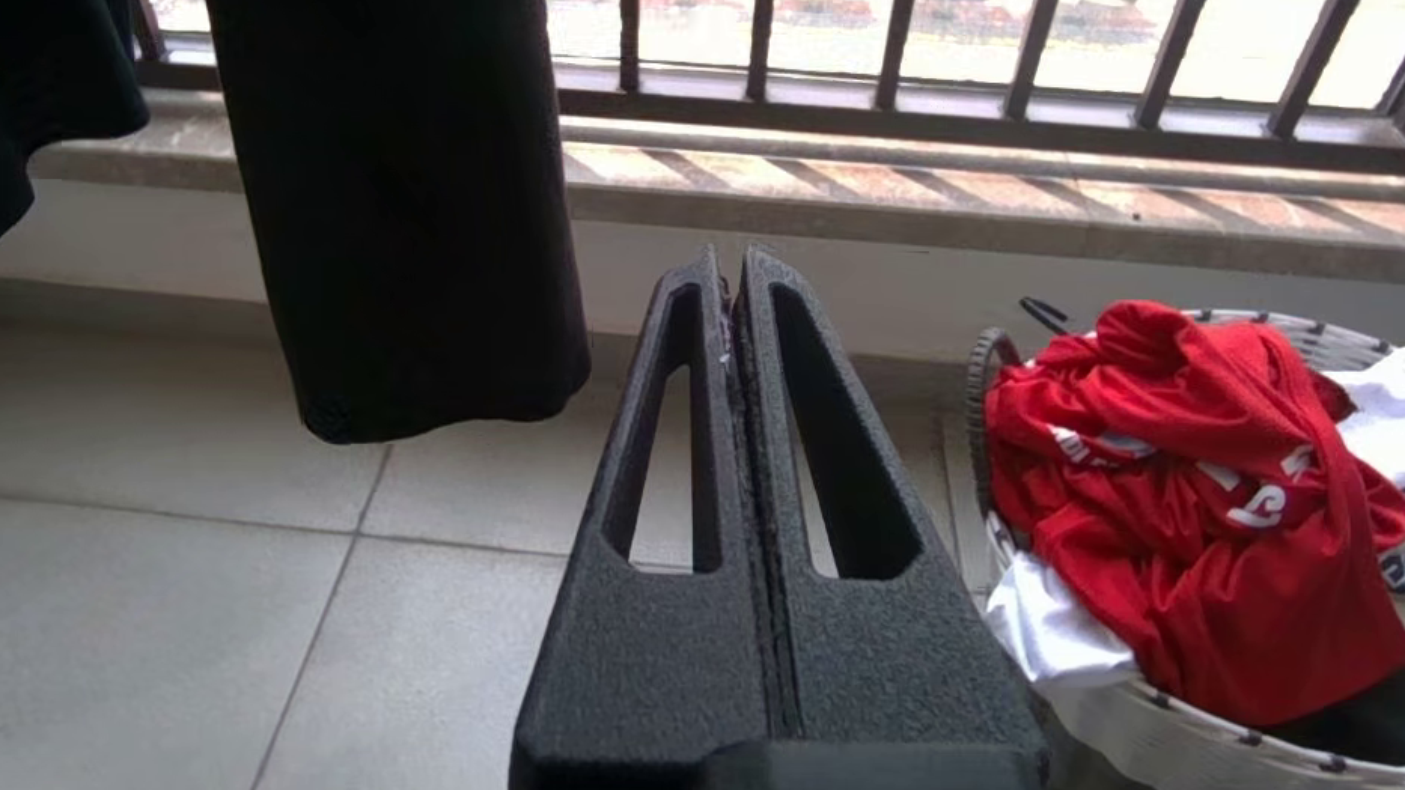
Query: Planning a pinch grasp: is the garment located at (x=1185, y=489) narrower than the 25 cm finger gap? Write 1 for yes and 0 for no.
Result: 1
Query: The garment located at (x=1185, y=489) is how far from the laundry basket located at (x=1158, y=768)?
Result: 16.5 cm
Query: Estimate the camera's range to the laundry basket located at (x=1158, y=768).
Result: 54.8 cm
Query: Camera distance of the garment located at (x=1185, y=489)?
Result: 51.8 cm
